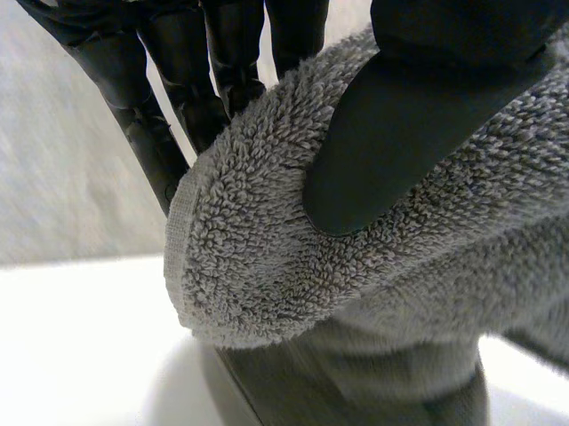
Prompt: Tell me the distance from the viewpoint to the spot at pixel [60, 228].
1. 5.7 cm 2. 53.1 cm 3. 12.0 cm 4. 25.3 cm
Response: 2

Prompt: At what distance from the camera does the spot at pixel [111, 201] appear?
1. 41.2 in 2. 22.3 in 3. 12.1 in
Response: 2

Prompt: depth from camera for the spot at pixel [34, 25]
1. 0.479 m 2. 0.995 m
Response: 1

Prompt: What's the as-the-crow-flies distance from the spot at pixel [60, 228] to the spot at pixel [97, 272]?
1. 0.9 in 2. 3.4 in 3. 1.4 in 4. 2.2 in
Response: 2

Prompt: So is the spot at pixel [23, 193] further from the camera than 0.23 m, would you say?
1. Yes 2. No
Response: 1

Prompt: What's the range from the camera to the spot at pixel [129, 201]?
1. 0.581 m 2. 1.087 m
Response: 1

